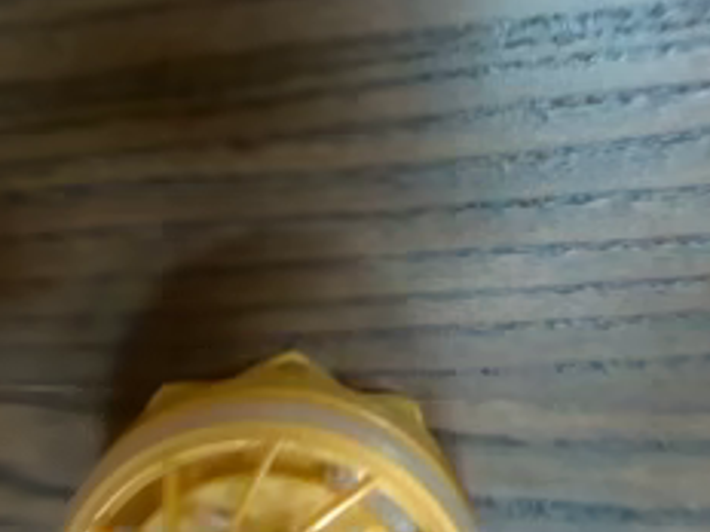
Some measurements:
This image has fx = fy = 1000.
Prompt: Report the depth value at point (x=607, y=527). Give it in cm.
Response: Somewhere near 13.5cm.

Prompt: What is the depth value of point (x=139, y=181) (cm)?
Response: It's about 12.5cm away.

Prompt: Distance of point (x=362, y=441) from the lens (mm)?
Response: That's 107mm.

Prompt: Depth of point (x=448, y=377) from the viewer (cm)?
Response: The depth is 13.1cm.

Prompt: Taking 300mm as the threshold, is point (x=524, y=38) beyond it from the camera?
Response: No.

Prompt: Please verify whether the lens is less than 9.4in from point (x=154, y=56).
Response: Yes.

